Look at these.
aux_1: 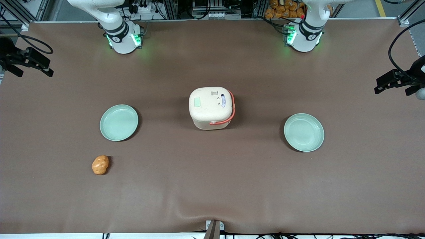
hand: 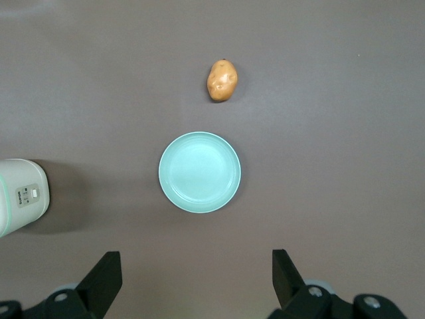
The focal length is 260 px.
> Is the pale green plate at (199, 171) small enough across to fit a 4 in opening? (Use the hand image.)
no
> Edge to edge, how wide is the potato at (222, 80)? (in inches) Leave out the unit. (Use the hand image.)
2.6
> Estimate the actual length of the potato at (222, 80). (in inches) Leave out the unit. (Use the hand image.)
3.6
